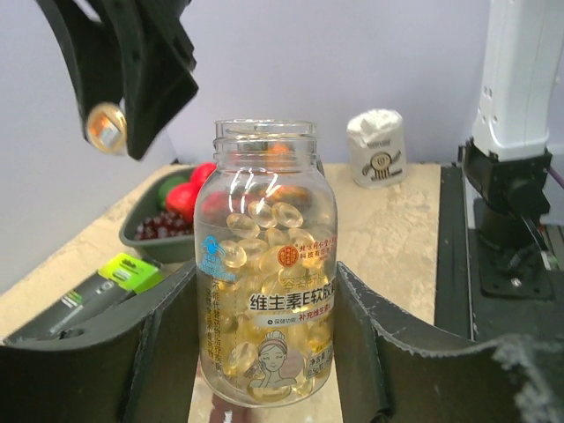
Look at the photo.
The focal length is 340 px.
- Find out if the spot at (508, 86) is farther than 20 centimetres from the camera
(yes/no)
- Yes.
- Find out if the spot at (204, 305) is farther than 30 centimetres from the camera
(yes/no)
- No.
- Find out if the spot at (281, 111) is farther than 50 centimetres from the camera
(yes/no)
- Yes.
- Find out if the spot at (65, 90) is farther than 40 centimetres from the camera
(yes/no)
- Yes.
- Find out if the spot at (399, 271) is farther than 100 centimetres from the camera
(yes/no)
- No.
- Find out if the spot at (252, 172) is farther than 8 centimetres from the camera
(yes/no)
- Yes.
